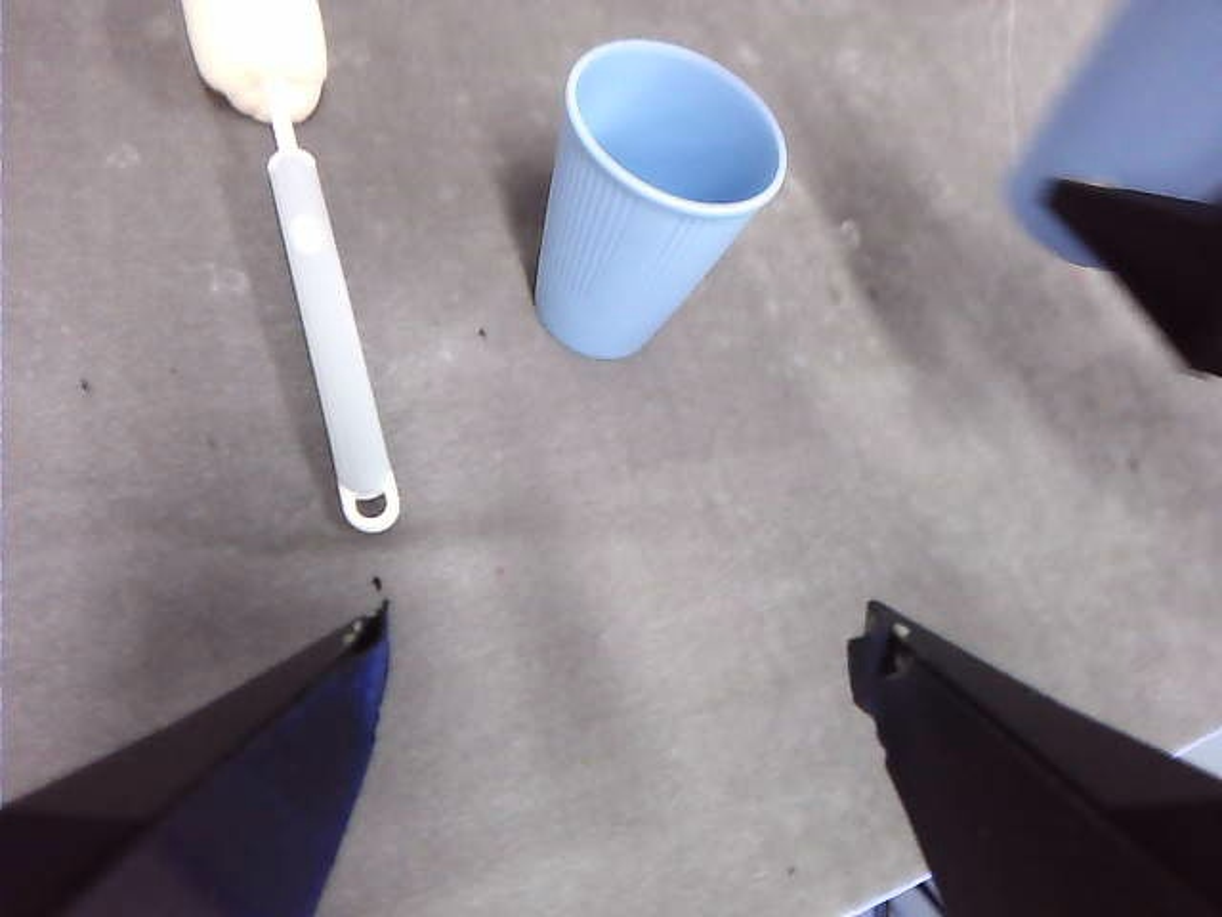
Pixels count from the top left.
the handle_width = 0.018 m
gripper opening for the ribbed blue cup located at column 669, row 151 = 0.075 m
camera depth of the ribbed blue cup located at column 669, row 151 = 0.354 m
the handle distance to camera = 0.321 m
